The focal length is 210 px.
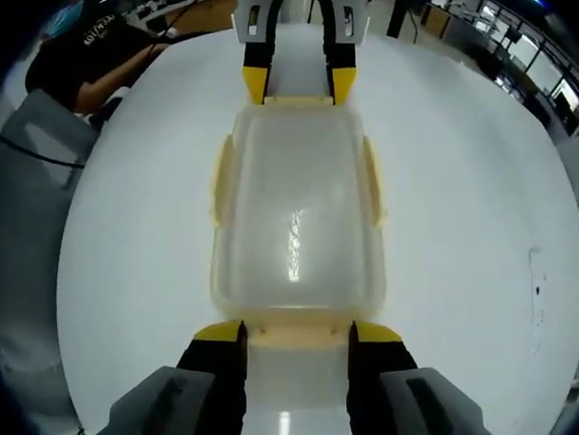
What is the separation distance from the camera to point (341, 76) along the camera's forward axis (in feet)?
0.476

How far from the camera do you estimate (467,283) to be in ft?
0.407

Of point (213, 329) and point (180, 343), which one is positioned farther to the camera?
point (180, 343)

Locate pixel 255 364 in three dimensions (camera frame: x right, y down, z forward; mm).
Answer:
(-23, 94, 113)

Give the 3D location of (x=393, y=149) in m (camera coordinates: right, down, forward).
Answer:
(0.094, -0.063, 0.169)

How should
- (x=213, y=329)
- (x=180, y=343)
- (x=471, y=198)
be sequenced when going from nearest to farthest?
(x=213, y=329) → (x=180, y=343) → (x=471, y=198)

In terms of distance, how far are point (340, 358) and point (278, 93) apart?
0.241 metres

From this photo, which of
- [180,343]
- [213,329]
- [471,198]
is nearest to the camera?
[213,329]

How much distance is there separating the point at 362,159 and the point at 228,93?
16.2 centimetres

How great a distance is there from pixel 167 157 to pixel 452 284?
0.272 m

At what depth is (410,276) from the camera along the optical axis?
0.130 metres

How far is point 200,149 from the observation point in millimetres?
173

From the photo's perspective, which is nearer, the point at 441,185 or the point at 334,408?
the point at 334,408

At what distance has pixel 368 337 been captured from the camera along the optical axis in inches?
3.20

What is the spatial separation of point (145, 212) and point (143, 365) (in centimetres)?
12.9

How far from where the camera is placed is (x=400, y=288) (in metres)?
0.127

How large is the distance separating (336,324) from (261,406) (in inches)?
3.21

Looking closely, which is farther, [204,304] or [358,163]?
[358,163]

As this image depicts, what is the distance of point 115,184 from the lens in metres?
0.166

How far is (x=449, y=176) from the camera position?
0.524ft

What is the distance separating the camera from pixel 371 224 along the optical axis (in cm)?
13.7

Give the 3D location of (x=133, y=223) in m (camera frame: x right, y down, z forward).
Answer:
(-0.136, 0.003, 0.150)

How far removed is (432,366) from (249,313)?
14.4cm
